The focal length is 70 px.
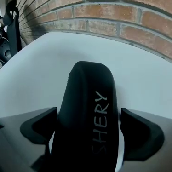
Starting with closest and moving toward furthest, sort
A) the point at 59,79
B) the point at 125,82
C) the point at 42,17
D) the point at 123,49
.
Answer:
the point at 125,82 < the point at 59,79 < the point at 123,49 < the point at 42,17

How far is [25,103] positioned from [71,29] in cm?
35.5

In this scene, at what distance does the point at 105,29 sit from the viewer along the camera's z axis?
197 mm

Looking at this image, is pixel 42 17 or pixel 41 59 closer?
pixel 41 59

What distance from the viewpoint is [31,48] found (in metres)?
0.272

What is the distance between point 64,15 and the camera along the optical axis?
0.712 ft

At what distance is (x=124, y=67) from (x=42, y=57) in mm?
268

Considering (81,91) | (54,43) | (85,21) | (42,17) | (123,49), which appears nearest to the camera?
(81,91)

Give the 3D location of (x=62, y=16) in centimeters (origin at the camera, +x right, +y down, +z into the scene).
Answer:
(-11.5, -33.0, 22.7)

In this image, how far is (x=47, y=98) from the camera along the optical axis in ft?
0.454

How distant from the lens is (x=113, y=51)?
0.609 ft

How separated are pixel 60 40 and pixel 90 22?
0.152m

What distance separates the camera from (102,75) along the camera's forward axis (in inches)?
4.20

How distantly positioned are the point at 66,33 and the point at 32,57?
21.7 centimetres

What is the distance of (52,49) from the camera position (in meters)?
0.230

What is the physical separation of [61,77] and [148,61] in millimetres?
242

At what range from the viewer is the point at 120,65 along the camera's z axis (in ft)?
0.521

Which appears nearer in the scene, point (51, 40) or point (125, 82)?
point (125, 82)

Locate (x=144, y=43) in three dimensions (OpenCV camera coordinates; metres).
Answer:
(0.188, -0.129, 0.155)

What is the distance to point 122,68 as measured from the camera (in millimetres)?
153

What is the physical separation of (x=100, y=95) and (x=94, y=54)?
0.453 feet

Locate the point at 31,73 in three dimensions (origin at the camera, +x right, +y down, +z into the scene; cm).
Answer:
(-16.8, -3.3, 18.0)

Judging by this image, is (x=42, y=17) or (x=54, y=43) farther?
(x=42, y=17)
